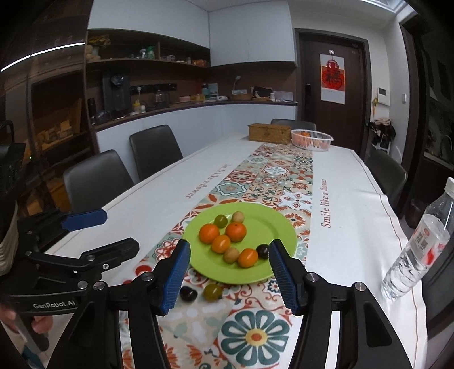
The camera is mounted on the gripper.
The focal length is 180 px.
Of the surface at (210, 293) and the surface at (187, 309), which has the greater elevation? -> The surface at (210, 293).
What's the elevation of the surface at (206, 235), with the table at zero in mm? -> About 31 mm.
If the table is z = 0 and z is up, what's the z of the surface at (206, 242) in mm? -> About 18 mm.
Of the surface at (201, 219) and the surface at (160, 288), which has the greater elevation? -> The surface at (160, 288).
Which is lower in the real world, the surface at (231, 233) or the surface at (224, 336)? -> The surface at (224, 336).
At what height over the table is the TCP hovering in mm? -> About 156 mm.
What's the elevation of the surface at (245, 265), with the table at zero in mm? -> About 19 mm.
